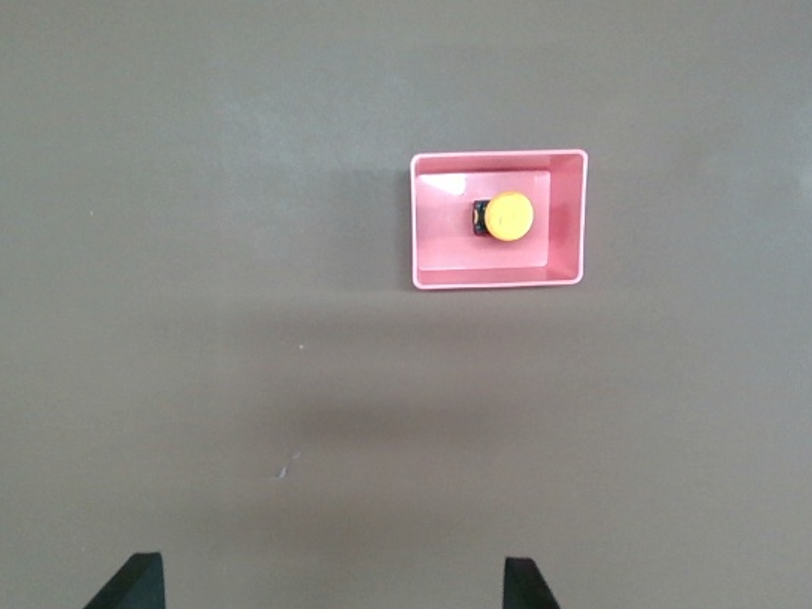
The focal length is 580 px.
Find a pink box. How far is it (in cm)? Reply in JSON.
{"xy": [441, 247], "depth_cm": 55.0}
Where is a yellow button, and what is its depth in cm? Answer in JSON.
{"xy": [509, 217], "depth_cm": 46.6}
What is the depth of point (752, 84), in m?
0.524
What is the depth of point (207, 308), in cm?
55.8
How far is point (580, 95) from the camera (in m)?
0.523
